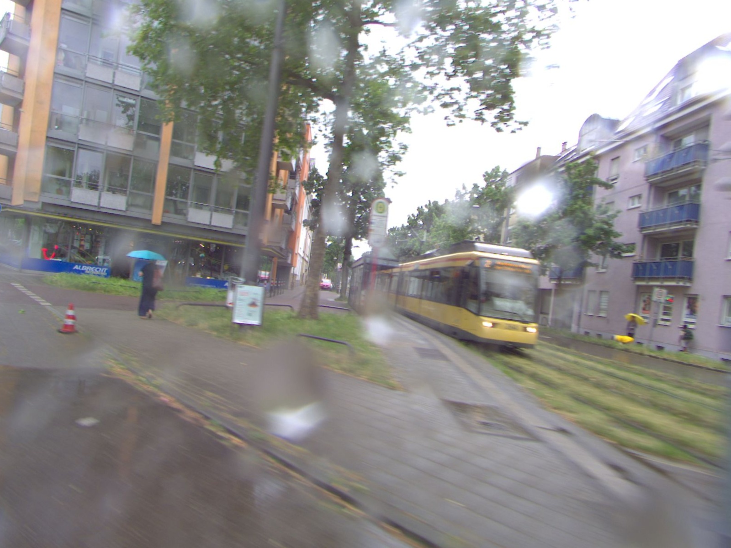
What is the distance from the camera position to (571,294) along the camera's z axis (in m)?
39.4

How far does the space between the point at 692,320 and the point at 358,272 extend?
16.2m

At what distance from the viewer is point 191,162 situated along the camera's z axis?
886 inches

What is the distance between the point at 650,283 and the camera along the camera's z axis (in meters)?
24.4

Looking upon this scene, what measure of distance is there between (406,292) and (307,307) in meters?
10.9

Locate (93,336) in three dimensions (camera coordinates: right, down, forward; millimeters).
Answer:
(-4660, 1026, 7499)

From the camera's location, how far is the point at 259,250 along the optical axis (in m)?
10.3

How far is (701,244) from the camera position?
72.5 ft

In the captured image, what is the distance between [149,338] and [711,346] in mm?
23253

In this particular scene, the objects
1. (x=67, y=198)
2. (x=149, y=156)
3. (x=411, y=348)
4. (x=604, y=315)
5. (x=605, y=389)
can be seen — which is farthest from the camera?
(x=604, y=315)

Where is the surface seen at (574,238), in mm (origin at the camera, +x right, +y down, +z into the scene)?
(11533, -1902, 25568)

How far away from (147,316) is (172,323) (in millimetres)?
701

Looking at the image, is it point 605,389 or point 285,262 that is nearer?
point 605,389

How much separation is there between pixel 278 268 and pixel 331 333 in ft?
107

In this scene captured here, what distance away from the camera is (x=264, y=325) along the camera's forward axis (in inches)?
440

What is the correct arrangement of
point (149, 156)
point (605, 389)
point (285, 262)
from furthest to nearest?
1. point (285, 262)
2. point (149, 156)
3. point (605, 389)

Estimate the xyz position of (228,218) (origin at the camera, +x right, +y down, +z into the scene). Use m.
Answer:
(-7.18, -2.77, 23.28)

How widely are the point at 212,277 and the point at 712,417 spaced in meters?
26.4

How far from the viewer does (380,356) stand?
9166mm

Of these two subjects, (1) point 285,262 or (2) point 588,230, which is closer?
(2) point 588,230

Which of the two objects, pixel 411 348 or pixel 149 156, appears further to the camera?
pixel 149 156

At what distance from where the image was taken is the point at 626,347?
21796 mm

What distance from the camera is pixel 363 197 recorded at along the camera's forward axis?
105 ft
